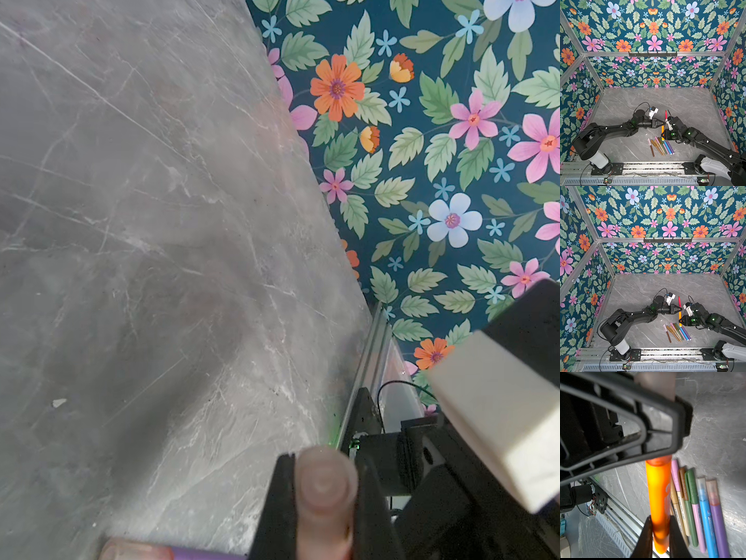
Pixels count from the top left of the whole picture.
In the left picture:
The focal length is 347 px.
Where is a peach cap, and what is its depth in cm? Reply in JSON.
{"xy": [324, 493], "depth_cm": 7.5}
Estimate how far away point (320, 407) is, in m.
0.40
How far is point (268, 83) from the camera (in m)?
0.49
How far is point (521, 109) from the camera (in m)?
0.50
